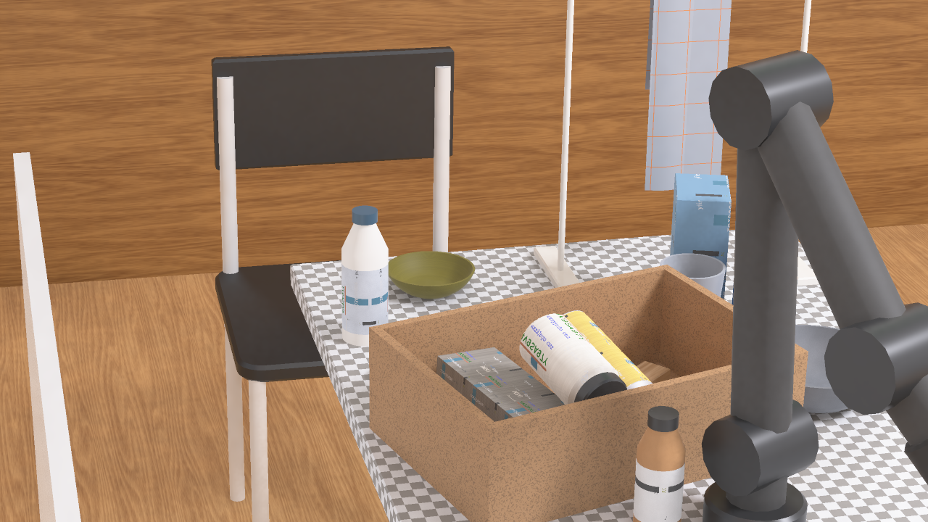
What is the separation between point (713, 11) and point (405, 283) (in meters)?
0.503

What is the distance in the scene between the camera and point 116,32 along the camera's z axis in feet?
14.643

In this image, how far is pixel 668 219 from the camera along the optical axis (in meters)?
4.937

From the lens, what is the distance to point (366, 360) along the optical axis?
7.656ft

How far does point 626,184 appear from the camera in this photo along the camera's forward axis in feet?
15.996

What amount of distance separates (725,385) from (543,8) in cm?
269.9

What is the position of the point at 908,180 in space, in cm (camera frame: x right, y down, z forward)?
(111.2, -20.2, 504.0)

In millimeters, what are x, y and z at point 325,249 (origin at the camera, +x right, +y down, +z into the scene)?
(-327, -28, 4771)

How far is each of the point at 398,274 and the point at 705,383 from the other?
1.967 ft

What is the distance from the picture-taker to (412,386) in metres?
2.062

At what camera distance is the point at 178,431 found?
3995 mm

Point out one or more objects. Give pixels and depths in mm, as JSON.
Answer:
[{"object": "jar", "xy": [568, 360], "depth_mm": 2023}, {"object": "bowl", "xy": [431, 273], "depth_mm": 2553}]

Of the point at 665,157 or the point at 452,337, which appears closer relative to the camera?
the point at 452,337

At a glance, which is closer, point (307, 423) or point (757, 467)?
point (757, 467)

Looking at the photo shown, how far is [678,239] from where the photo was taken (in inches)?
93.59

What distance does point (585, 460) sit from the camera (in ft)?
6.552

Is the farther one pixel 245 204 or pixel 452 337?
pixel 245 204

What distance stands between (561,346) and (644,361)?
280mm
